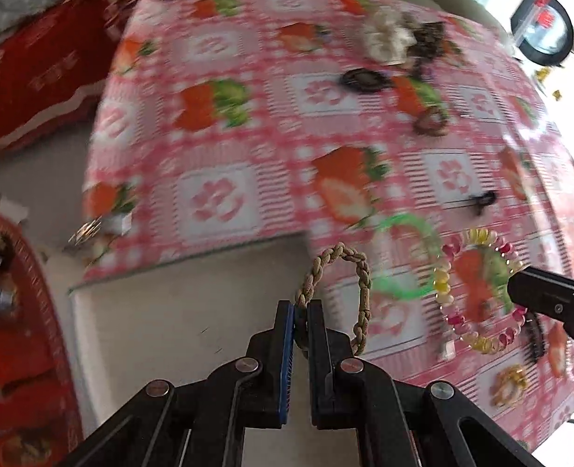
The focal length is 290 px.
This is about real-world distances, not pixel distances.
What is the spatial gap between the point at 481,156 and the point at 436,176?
9.3 cm

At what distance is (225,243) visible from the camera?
0.242m

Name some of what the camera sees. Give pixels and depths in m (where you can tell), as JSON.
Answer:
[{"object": "dark hair tie", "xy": [363, 81]}, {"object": "small black clip", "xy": [480, 201], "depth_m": 0.268}, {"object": "braided rope bracelet", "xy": [340, 289]}, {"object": "pink strawberry-print cloth", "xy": [252, 158], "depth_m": 0.268}, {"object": "white scrunchie", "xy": [387, 34], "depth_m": 0.309}]

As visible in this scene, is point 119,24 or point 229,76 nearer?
point 229,76

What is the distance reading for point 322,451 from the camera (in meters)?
0.185

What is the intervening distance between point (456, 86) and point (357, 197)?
27.2 centimetres

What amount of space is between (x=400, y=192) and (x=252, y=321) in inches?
7.23

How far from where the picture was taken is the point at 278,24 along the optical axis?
346mm

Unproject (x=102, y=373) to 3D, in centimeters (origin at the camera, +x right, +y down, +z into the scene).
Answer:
(-16.3, 12.1, 19.2)

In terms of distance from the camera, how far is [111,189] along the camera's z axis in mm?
254

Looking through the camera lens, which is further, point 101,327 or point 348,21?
point 348,21

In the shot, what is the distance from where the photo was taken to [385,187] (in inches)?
10.53

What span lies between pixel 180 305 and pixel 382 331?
6.67 inches

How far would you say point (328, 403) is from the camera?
6.8 cm

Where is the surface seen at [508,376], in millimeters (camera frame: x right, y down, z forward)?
(235, 155, 212)

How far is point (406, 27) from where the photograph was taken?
0.314m

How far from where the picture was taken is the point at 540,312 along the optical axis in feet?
0.354
